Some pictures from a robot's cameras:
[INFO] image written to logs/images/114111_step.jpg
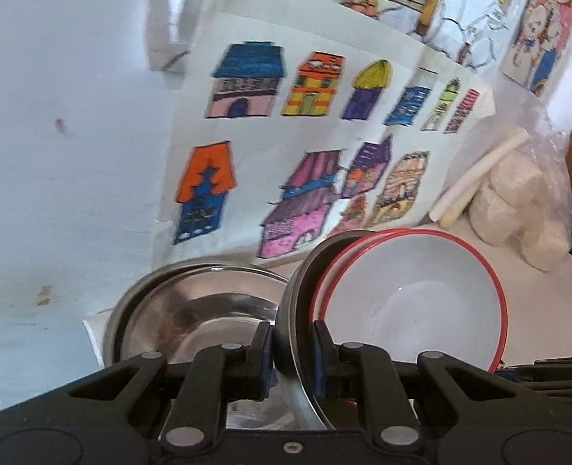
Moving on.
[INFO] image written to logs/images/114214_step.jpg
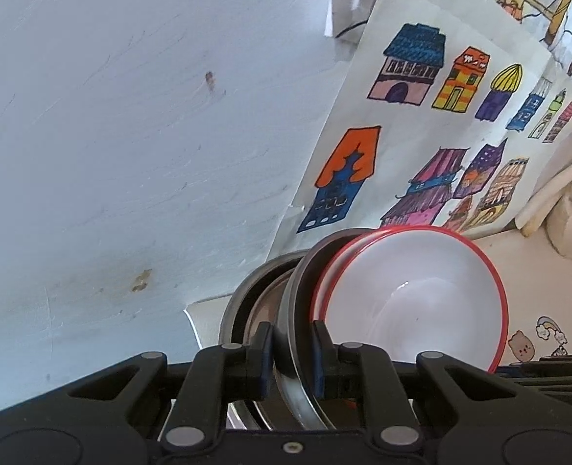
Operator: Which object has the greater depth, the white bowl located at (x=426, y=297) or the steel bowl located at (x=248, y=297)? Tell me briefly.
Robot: The steel bowl.
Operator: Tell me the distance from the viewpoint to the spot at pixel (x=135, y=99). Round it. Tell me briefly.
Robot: Looks like 13 centimeters.
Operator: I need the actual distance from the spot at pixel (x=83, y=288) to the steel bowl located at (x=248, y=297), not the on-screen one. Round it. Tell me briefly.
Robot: 10 centimeters
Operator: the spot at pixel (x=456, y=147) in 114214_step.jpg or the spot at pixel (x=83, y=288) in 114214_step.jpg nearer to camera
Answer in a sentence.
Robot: The nearer one is the spot at pixel (x=83, y=288) in 114214_step.jpg.
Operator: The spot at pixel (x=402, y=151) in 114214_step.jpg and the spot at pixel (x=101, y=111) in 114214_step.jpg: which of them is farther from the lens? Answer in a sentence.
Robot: The spot at pixel (x=402, y=151) in 114214_step.jpg, it's more distant.
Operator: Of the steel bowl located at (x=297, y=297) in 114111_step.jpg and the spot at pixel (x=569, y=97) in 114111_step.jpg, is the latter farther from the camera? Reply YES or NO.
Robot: YES
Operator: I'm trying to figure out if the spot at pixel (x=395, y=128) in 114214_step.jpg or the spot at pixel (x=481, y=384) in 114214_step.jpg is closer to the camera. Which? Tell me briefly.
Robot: Closer: the spot at pixel (x=481, y=384) in 114214_step.jpg
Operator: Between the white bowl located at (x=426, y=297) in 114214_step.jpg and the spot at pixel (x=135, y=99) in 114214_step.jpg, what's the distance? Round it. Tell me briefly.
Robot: Looks like 15 centimeters.
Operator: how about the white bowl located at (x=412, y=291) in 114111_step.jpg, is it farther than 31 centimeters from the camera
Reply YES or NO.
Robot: NO
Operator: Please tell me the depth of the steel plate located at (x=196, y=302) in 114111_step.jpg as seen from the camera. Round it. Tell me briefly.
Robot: Approximately 26 centimeters.
